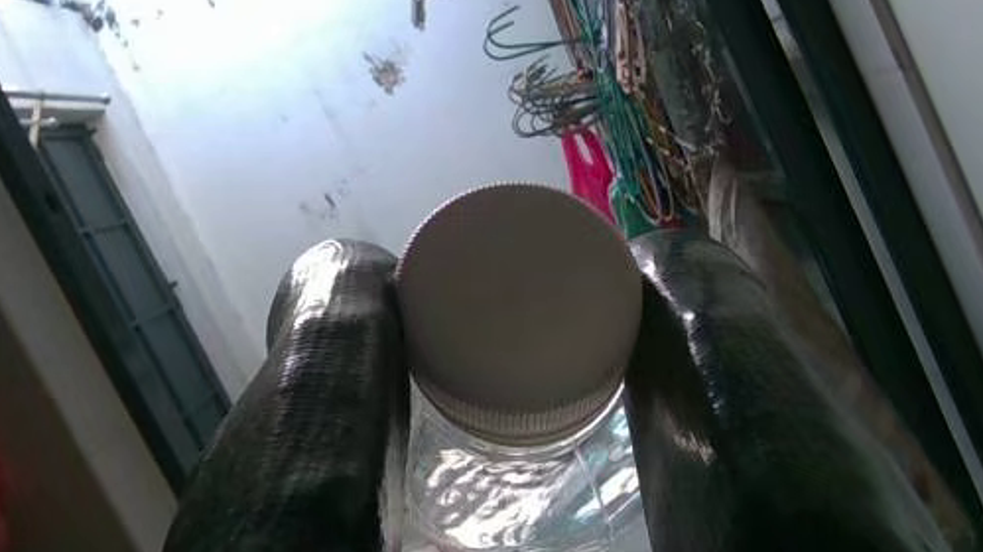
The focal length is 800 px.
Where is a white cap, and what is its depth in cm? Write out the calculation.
Location: (519, 280)
Endpoints: (520, 186), (520, 444)
Size in pixels = 444 - 186 = 258 px
True size ≈ 2.9 cm
Distance = focal length · true size / size in pixels = 800 · 2.9 / 258 = 9.0 cm
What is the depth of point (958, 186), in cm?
80.1
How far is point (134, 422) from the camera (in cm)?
93.9
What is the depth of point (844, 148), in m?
0.926
